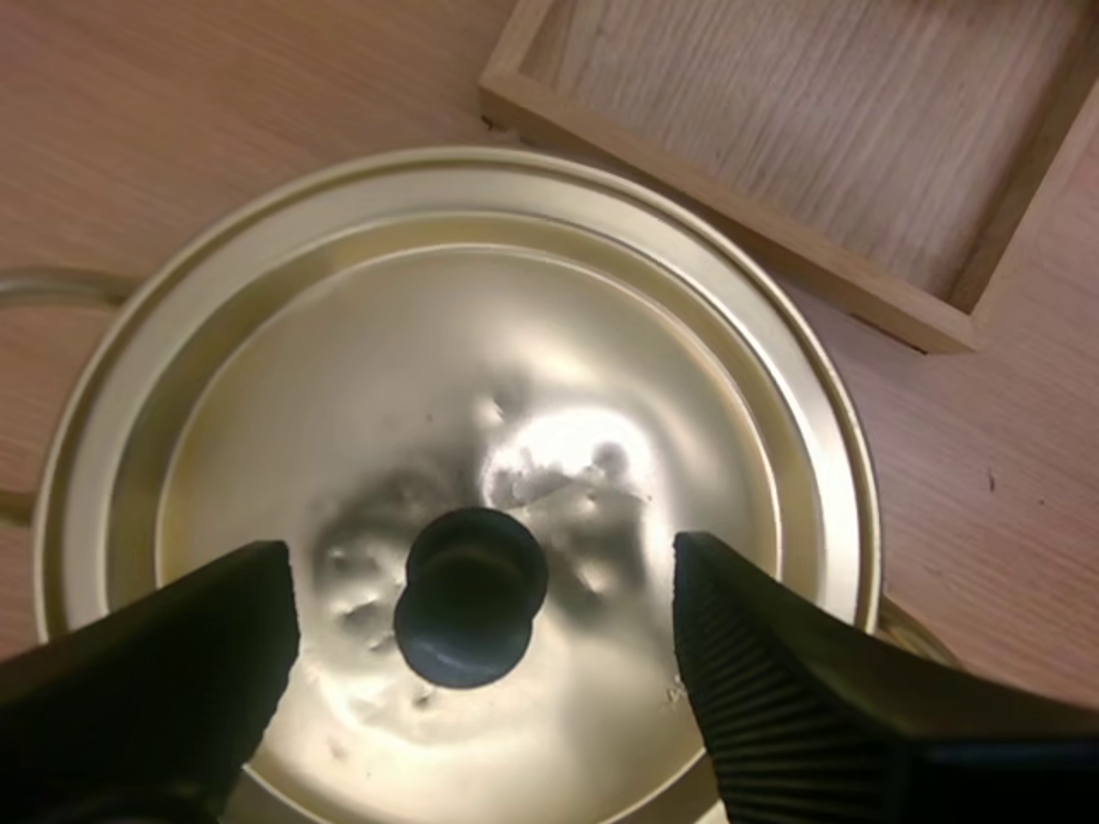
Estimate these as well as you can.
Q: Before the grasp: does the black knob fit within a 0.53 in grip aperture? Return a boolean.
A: false
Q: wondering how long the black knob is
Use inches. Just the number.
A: 1.4
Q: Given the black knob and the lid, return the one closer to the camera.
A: black knob
